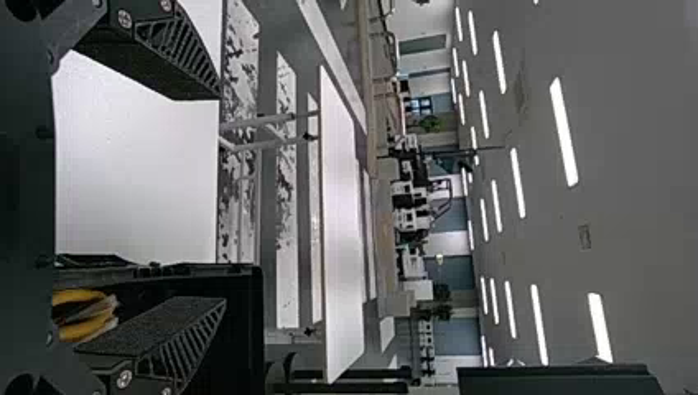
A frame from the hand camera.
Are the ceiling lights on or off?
They are on.
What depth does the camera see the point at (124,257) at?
approx. 0.44 m
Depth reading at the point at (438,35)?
approx. 9.02 m
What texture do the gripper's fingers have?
The black fingers have a ribbed structure with slanted gaps along their sides.
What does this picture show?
A sideways view from a gripper with black ribbed fingers shows white tabletops in a large indoor room, with a black container holding something yellow close by.
